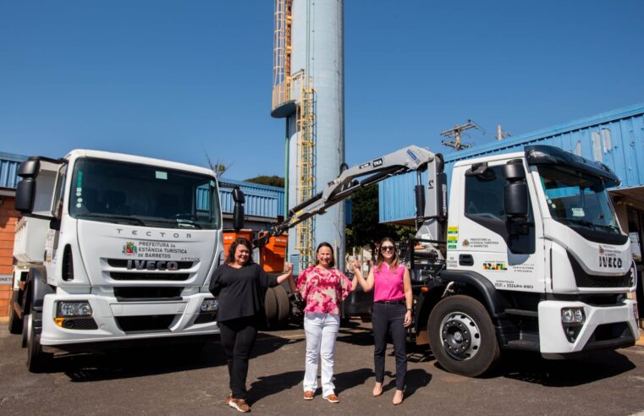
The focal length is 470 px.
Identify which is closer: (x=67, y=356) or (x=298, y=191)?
(x=67, y=356)

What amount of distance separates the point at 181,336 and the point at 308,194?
1662 cm

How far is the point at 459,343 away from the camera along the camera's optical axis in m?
6.17

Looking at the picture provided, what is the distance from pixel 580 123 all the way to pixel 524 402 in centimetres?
884

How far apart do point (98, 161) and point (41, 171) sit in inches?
61.0

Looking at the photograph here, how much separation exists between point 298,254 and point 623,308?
1737 cm

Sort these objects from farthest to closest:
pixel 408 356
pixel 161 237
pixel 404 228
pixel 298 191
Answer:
1. pixel 404 228
2. pixel 298 191
3. pixel 408 356
4. pixel 161 237

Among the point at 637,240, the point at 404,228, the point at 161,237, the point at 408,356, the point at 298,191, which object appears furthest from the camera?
the point at 404,228

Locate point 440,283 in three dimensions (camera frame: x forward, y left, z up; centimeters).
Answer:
(661, -167, -107)

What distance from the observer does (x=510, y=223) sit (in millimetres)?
5891

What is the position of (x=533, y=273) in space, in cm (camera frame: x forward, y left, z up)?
(568, -257, -80)

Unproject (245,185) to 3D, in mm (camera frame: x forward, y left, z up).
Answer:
(23844, 3880, 1143)

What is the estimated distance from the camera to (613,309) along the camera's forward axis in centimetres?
580

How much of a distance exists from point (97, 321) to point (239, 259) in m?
2.04

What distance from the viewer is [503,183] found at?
619 cm

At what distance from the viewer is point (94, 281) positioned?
5738mm

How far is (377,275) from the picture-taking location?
17.7ft

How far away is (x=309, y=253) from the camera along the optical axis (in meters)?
22.4

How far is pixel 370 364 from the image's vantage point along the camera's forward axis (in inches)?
274

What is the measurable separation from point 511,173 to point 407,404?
2.91 meters

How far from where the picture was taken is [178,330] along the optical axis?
20.4 ft

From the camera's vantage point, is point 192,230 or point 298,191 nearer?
point 192,230

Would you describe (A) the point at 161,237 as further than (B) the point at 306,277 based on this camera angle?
Yes
